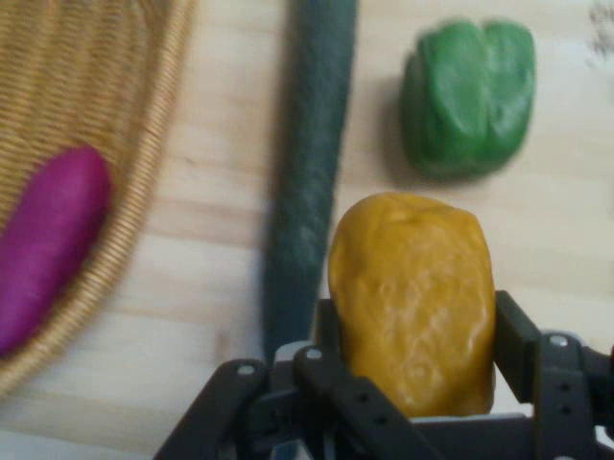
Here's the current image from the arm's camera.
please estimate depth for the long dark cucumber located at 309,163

approx. 319 mm

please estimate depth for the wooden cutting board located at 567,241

approx. 342 mm

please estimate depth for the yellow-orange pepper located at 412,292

approx. 158 mm

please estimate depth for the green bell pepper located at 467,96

approx. 299 mm

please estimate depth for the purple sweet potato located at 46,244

approx. 291 mm

